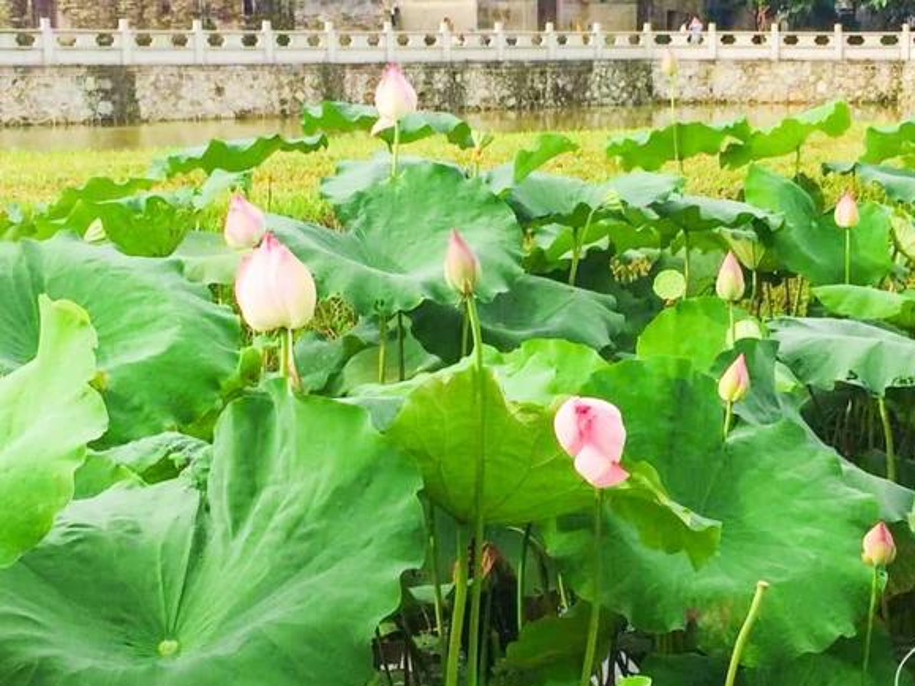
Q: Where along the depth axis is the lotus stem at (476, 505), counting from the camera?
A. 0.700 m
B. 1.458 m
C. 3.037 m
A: C
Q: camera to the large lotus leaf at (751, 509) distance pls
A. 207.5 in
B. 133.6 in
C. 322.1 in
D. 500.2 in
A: B
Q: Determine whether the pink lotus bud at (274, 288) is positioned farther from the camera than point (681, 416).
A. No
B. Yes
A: A
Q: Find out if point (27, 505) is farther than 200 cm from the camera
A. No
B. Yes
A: B
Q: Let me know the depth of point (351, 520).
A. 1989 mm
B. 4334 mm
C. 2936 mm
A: C
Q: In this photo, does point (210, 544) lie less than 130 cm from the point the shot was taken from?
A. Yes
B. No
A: B
